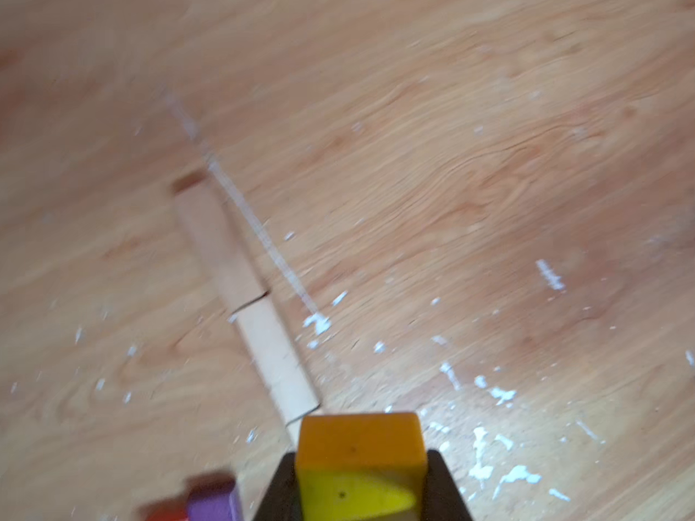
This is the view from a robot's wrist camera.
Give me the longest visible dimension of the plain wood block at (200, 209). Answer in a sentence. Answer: Physically, the plain wood block at (200, 209) is about 8.0 centimeters in length.
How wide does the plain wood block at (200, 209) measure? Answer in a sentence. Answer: A grasp on the plain wood block at (200, 209) requires a jaw opening of about 2.8 centimeters.
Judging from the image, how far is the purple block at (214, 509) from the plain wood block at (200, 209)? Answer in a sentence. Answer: The distance of the purple block at (214, 509) from the plain wood block at (200, 209) is about 17.9 centimeters.
